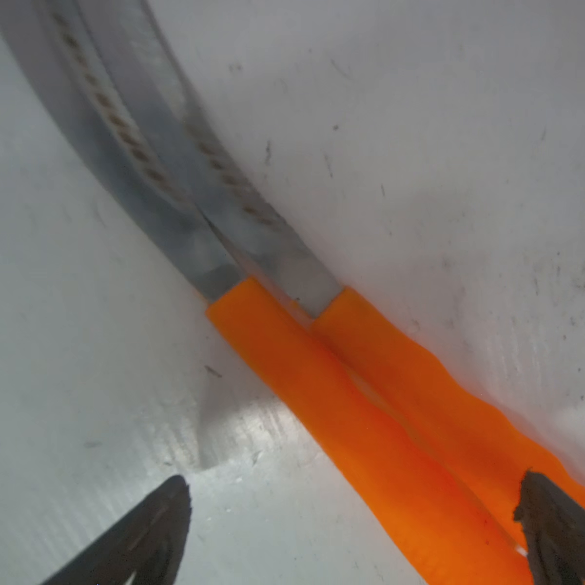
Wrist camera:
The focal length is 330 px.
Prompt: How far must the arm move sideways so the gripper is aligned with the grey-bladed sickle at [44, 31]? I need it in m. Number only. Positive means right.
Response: -0.062

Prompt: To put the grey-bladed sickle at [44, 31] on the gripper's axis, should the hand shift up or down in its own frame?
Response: up

